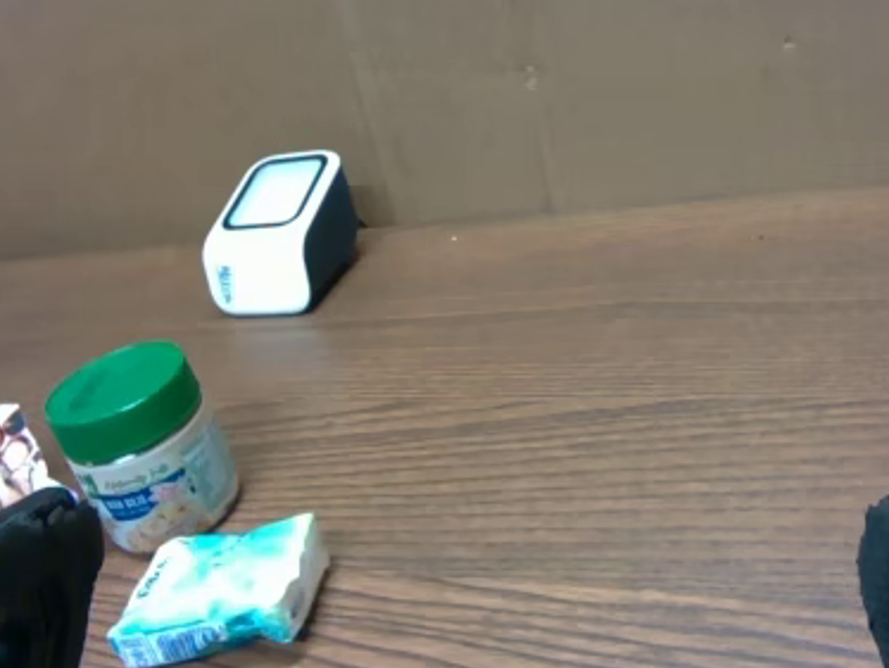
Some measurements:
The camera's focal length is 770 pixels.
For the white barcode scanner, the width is 117 millimeters.
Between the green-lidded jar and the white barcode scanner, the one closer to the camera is the green-lidded jar.
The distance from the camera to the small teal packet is 306 millimeters.
